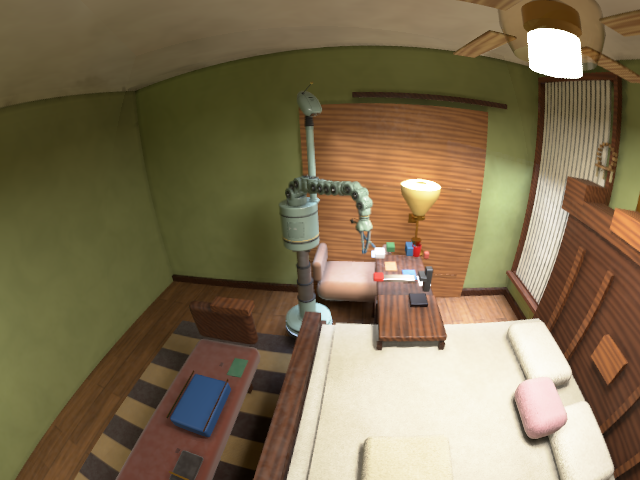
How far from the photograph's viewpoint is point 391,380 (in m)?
1.376

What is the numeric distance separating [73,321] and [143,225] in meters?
1.521

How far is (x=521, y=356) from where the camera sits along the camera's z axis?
4.163ft

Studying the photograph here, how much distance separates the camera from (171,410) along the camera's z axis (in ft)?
3.692

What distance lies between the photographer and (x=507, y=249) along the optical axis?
8.748 ft

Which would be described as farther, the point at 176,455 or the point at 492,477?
the point at 176,455

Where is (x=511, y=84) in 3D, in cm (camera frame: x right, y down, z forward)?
(189.5, -153.9, 191.2)

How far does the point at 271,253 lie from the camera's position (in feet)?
10.359

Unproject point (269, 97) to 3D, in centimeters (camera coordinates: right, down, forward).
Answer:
(-49.5, -139.6, 238.7)

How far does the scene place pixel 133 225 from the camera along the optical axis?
2.782m

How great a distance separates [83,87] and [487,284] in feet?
16.042

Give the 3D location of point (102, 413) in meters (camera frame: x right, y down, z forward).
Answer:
(-1.974, 1.575, 1.543)

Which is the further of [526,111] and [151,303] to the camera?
[151,303]

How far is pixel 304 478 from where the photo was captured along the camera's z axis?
2.967 ft

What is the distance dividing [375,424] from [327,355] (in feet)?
1.902

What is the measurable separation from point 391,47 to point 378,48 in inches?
4.83

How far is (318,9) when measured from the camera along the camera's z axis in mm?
1213

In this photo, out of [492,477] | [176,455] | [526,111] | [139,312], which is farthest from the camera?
[139,312]

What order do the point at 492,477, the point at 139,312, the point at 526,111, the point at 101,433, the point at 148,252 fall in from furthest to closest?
the point at 148,252
the point at 139,312
the point at 526,111
the point at 101,433
the point at 492,477

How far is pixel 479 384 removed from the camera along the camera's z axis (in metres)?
1.238

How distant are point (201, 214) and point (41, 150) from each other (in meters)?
2.027

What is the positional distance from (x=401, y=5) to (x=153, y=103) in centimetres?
284.3

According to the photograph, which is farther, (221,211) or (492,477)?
(221,211)
